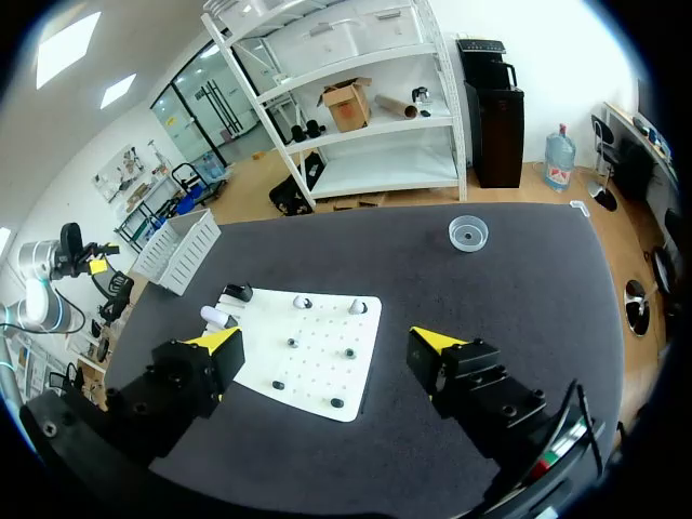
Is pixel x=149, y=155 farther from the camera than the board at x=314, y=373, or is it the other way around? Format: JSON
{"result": "pixel x=149, y=155"}
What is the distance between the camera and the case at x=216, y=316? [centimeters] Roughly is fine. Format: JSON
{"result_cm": 31}
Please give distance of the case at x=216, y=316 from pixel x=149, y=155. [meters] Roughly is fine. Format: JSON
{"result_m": 4.72}
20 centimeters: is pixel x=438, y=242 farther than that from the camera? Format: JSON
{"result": true}
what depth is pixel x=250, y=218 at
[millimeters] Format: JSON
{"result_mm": 2194}
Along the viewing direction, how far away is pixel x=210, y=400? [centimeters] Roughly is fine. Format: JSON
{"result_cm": 6}
